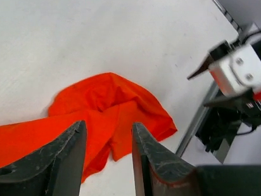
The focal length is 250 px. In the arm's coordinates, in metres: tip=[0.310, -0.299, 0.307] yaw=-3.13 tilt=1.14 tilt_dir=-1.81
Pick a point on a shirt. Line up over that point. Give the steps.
Shirt: at (103, 104)
Spot straight below the gripper: (32, 140)
Gap right in the picture ≈ 0.118 m
Gap up in the picture ≈ 0.066 m
Picture right, in the arm's axes = (cos(yaw), sin(yaw)) = (cos(-3.13), sin(-3.13)) = (-1.000, -0.012)
Picture up, in the arm's axes = (-sin(yaw), cos(yaw)) = (0.012, -1.000)
Move = gap right × picture right + gap up × picture up = 0.118 × (-1.000, -0.012) + 0.066 × (0.012, -1.000) = (-0.117, -0.067) m
Target = tip + move = (0.310, -0.299) + (-0.117, -0.067) = (0.193, -0.366) m
Distance to move = √((-0.117)² + (-0.067)²) = 0.135 m
Lined up before moving (within 0.02 m)? 0.135 ≥ 0.02, so no
